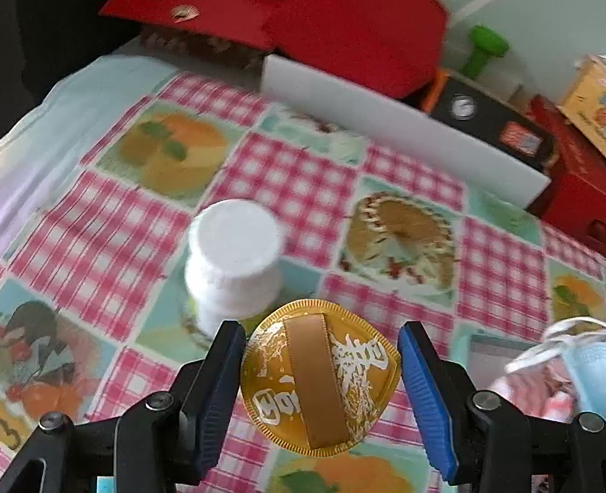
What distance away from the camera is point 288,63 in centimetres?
42.6

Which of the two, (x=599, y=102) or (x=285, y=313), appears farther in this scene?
(x=599, y=102)

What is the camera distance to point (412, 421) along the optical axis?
255 millimetres

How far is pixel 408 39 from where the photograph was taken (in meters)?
0.41

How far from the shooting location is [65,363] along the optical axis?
0.725ft

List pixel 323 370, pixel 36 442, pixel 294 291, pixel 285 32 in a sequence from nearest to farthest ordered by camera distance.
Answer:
1. pixel 36 442
2. pixel 323 370
3. pixel 294 291
4. pixel 285 32

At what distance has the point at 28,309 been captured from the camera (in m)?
0.23

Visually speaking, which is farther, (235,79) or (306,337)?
(235,79)

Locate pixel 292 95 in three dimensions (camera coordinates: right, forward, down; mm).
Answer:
(-14, 452, -193)

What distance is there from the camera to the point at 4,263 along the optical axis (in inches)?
9.34

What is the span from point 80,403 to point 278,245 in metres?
0.18

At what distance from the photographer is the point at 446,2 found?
0.54 metres

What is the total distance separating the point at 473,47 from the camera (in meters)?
0.56

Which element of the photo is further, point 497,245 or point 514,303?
point 497,245

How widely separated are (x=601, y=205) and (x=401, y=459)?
0.50 metres

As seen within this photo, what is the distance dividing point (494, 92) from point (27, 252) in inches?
30.96

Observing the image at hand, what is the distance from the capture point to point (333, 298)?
0.30 m

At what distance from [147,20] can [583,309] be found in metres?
0.70

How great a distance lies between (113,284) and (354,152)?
10.81 inches

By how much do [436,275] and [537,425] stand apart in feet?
0.91

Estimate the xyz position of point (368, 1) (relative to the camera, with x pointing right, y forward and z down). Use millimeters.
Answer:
(82, 399, -314)

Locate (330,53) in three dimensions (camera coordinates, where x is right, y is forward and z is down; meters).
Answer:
(0.031, 0.409, -0.234)

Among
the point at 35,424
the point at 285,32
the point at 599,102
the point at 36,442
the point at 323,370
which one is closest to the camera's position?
the point at 36,442
